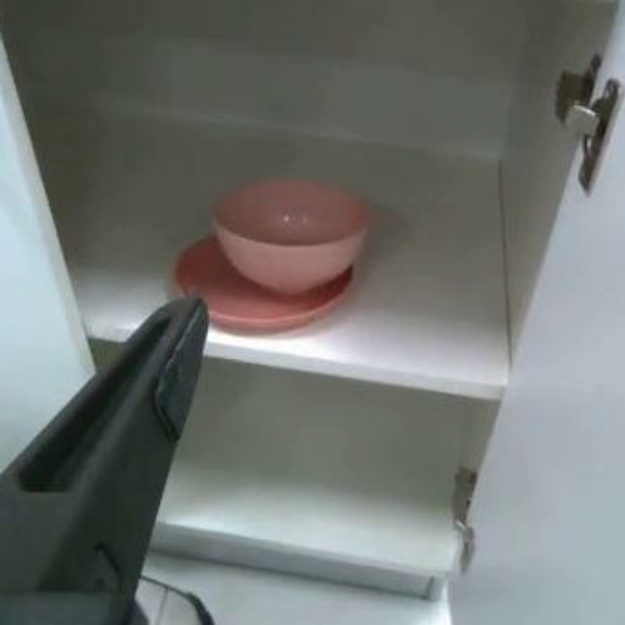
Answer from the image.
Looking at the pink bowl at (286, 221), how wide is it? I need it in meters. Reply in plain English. I'd say 0.136 metres.
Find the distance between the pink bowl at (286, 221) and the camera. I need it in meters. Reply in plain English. 0.603 metres, roughly.
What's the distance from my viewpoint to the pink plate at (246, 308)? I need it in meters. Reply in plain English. Around 0.523 metres.
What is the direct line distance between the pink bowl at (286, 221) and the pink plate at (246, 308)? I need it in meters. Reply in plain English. 0.123 metres or so.
